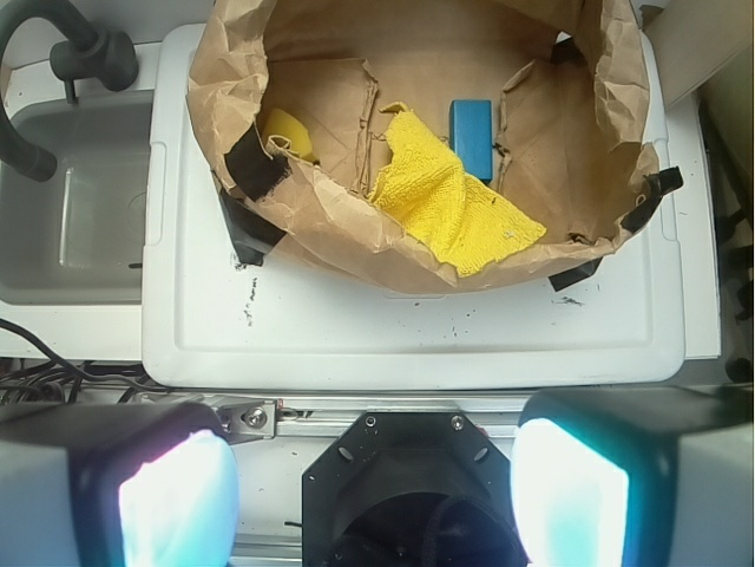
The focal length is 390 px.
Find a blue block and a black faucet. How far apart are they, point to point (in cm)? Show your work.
Blue block: at (472, 137), depth ≈ 28.4 cm
Black faucet: at (71, 54), depth ≈ 28.3 cm
Difference in the image plane ≈ 32.2 cm
Depth difference = 28.4 − 28.3 = 0.1 cm
Distance = √(difference in the image plane² + depth difference²) = √(32.2² + 0.1²) = 32.2 cm
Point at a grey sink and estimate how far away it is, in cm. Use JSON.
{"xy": [71, 200], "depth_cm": 34.8}
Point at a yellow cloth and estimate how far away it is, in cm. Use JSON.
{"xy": [447, 200], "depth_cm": 25.8}
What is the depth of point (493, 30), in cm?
28.9
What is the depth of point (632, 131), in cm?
19.4
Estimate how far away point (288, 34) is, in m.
0.284
